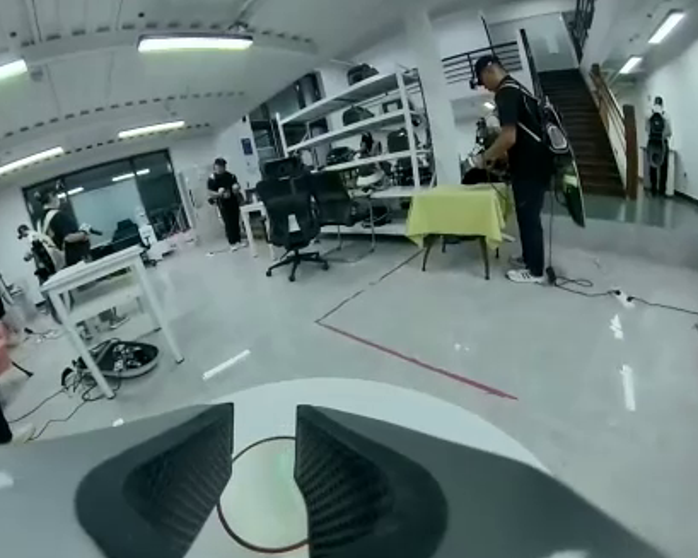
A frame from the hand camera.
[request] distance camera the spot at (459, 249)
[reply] Roughly 8.8 ft from the viewpoint.
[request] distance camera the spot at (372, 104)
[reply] Roughly 11.2 ft from the viewpoint.
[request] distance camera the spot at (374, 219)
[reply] Roughly 10.3 ft from the viewpoint.
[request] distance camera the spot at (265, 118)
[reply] Roughly 18.3 ft from the viewpoint.
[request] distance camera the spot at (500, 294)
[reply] Roughly 5.9 ft from the viewpoint.
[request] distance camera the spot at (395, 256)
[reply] Roughly 8.9 ft from the viewpoint.
